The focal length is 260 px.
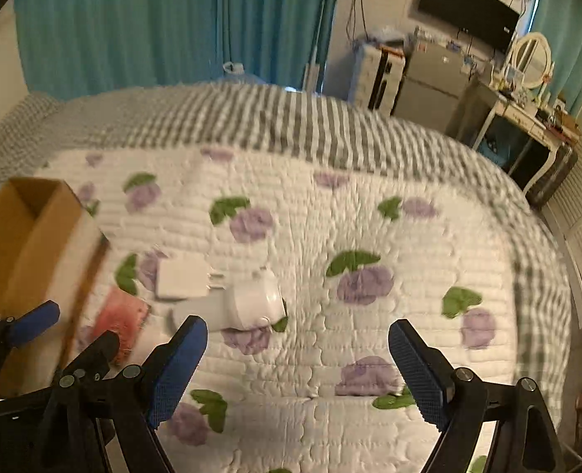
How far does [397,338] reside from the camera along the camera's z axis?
0.321 ft

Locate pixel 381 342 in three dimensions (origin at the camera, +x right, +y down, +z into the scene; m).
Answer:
(0.070, 0.081, 0.177)

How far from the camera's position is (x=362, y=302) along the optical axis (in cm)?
20.4

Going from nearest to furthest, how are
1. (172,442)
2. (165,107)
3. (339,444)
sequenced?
(339,444) < (172,442) < (165,107)

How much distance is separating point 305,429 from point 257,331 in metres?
0.098

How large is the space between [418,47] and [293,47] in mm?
992

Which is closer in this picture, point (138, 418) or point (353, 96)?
point (138, 418)

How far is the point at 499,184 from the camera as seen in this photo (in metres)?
0.354

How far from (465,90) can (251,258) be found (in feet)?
6.448

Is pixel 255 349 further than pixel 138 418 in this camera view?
Yes

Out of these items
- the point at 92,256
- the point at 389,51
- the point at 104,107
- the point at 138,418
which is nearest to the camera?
the point at 138,418

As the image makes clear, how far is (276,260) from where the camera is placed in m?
0.260

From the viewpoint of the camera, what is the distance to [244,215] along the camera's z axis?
0.905 feet

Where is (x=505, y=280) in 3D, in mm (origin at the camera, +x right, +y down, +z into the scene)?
(222, 42, 193)

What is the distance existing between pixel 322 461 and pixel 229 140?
0.352 m

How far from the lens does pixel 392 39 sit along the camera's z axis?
3.597 ft

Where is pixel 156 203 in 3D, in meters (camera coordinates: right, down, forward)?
(-0.155, -0.039, 0.265)

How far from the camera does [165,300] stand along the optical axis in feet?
0.749

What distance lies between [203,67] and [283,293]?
6.757 feet

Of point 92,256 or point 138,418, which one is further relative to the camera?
point 92,256

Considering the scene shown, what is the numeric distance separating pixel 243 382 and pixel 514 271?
0.300 m

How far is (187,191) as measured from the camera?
0.884ft

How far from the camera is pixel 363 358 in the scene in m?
0.172
